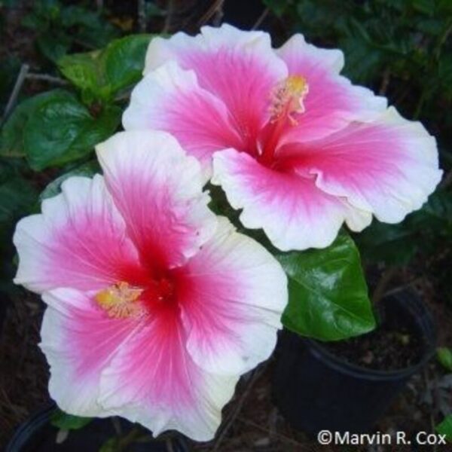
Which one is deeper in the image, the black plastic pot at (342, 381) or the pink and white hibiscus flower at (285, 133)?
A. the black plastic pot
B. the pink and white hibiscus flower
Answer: A
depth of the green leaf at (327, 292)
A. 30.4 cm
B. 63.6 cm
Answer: B
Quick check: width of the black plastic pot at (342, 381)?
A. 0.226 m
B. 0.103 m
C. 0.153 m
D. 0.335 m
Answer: C
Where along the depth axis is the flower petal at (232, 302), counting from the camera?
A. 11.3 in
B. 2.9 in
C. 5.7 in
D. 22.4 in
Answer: D
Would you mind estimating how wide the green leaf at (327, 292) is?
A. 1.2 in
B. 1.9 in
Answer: B
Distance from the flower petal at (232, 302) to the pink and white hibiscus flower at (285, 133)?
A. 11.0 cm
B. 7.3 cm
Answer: A
